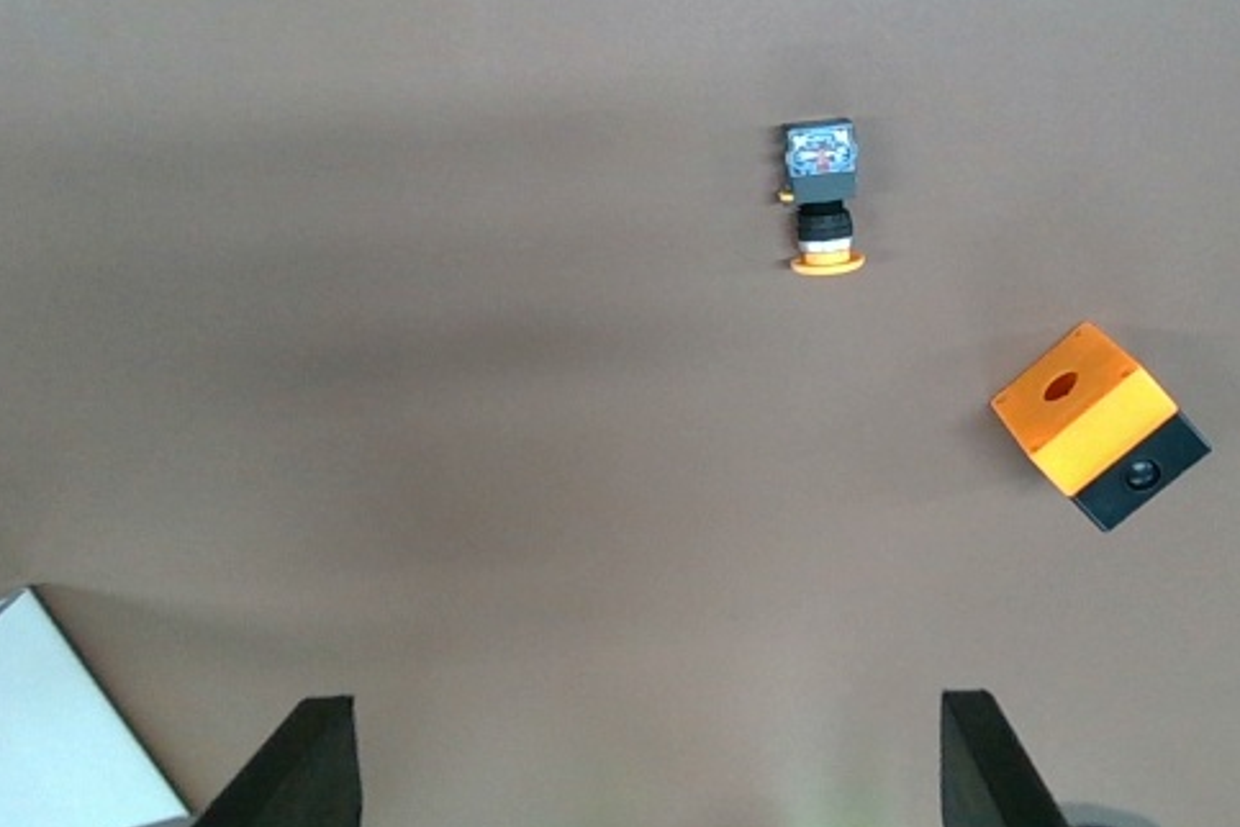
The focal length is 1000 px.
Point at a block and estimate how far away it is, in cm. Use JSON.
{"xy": [1100, 425], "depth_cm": 49.7}
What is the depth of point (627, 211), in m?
0.528
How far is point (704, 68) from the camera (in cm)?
50.4
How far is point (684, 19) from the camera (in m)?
0.495
